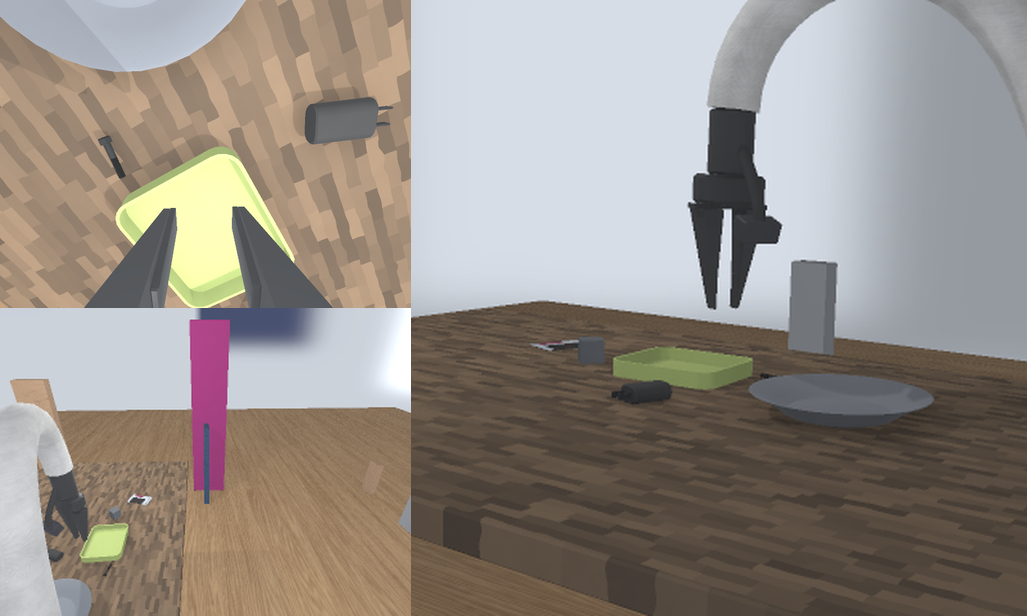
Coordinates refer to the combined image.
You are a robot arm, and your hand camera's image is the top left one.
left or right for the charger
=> right
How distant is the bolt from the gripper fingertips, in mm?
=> about 112 mm
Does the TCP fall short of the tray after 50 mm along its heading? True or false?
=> true
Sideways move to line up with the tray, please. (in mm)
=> left: 2 mm
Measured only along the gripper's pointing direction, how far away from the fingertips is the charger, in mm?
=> about 73 mm
